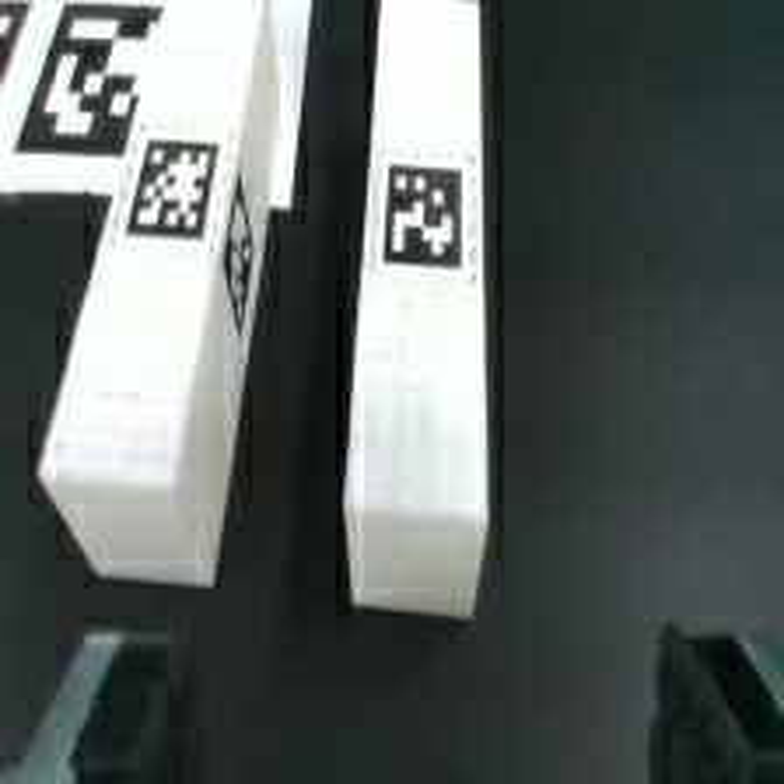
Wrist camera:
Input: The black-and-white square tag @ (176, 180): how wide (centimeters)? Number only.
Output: 1.9
